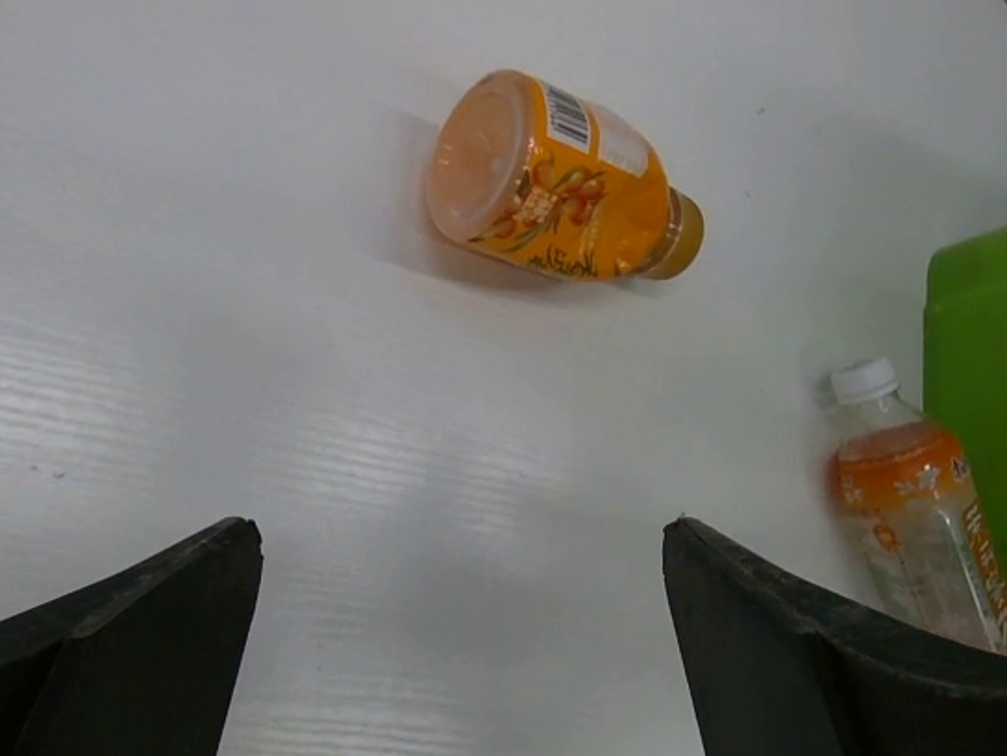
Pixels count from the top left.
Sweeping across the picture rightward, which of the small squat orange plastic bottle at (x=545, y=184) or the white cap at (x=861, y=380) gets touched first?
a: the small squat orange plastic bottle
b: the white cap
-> a: the small squat orange plastic bottle
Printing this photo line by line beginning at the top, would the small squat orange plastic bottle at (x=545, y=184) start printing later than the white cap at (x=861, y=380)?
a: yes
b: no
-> b: no
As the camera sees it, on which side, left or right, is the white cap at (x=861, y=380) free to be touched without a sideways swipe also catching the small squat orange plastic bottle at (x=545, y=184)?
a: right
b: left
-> a: right
